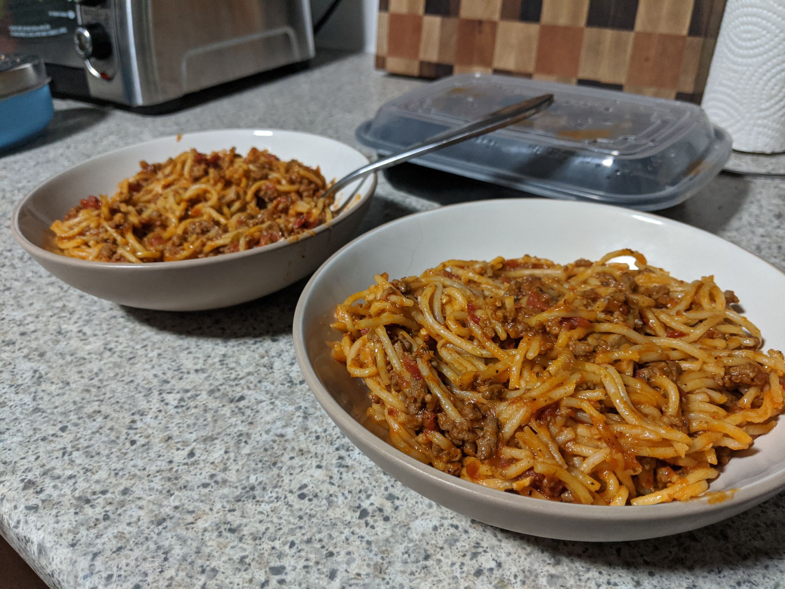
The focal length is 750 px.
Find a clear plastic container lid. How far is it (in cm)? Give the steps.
Location: (560, 139)
Edge pixels: (362, 124), (727, 158)
Apparent span = sqrt((727 - 362)^2 + (158 - 124)^2) = 367 px
Physical span ≈ 26.1 cm
Depth = focal length * physical span / apparent span = 750 * 26.1 / 367 = 53.3 cm
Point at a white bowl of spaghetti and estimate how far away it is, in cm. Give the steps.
Location: (194, 216)
Edge pixels: (18, 238), (373, 191)
Apparent span = sqrt((373 - 18)^2 + (238 - 191)^2) = 358 px
Physical span ≈ 23.1 cm
Depth = focal length * physical span / apparent span = 750 * 23.1 / 358 = 48.4 cm
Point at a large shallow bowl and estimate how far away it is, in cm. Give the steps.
Location: (206, 270)
Edge pixels: (21, 245), (366, 207)
Apparent span = sqrt((366 - 21)^2 + (245 - 207)^2) = 347 px
Physical span ≈ 19.9 cm
Depth = focal length * physical span / apparent span = 750 * 19.9 / 347 = 43.0 cm
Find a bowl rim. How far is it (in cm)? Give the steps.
Location: (190, 262)
Edge pixels: (11, 231), (375, 187)
Apparent span = sqrt((375 - 11)^2 + (231 - 187)^2) = 367 px
Physical span ≈ 20.2 cm
Depth = focal length * physical span / apparent span = 750 * 20.2 / 367 = 41.3 cm
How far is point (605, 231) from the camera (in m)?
0.45
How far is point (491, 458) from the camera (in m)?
0.33
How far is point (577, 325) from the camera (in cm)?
37.1
